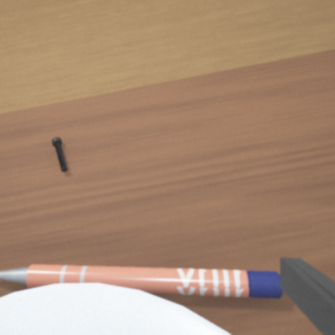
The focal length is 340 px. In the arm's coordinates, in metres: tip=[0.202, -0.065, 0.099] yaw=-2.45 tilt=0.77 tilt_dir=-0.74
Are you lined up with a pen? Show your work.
Pen: pixel (151, 279)
Going straight down, the gripper lands at: (146, 311)
Offset right in the image ≈ 0.003 m
Offset up in the image ≈ 0.014 m
Image right, in the arm's axes = (cos(yaw), sin(yaw)) = (cos(-2.45), sin(-2.45)) = (-0.770, -0.638)
Image up, in the arm's axes = (-sin(yaw), cos(yaw)) = (0.638, -0.770)
Move = offset right × image right + offset up × image up = 0.003 × (-0.770, -0.638) + 0.014 × (0.638, -0.770) = (0.007, -0.013) m
New position = tip + move = (0.202, -0.065) + (0.007, -0.013) = (0.209, -0.078) m
Distance to move = √(0.007² + (-0.013)²) = 0.015 m
Lined up (within 0.02 m)? 0.015 < 0.02, so yes
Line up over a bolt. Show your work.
Bolt: pixel (59, 152)
Going straight down, the gripper lands at: (146, 311)
Offset right in the image ≈ -0.049 m
Offset up in the image ≈ 0.093 m
Image right, in the arm's axes = (cos(yaw), sin(yaw)) = (cos(-2.45), sin(-2.45)) = (-0.770, -0.638)
Image up, in the arm's axes = (-sin(yaw), cos(yaw)) = (0.638, -0.770)
Move = offset right × image right + offset up × image up = -0.049 × (-0.770, -0.638) + 0.093 × (0.638, -0.770) = (0.097, -0.040) m
New position = tip + move = (0.202, -0.065) + (0.097, -0.040) = (0.299, -0.105) m
Distance to move = √(0.097² + (-0.040)²) = 0.105 m
Lined up before moving (within 0.02 m)? 0.105 ≥ 0.02, so no
